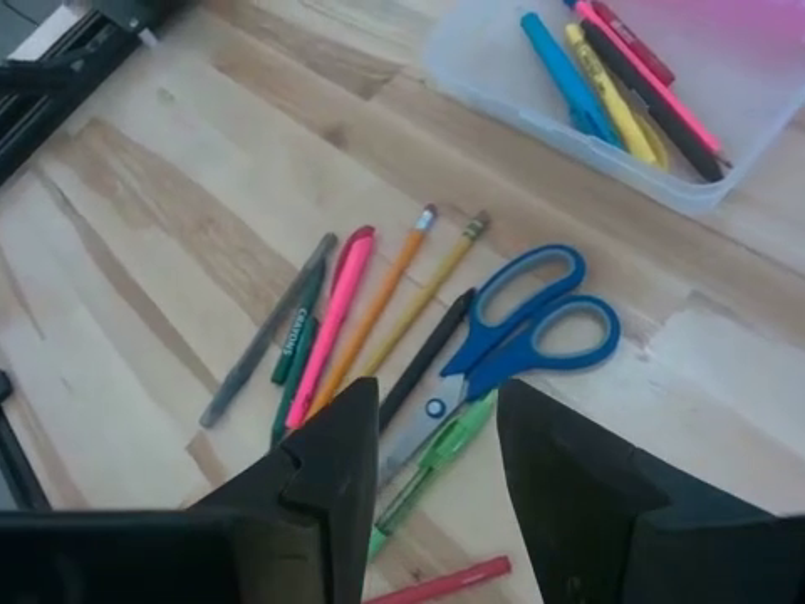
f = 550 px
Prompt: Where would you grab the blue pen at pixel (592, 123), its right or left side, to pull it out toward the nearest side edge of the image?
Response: right

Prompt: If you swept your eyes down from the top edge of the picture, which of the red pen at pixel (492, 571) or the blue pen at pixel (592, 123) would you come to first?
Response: the blue pen

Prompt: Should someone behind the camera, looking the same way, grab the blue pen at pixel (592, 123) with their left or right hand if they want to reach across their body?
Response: left

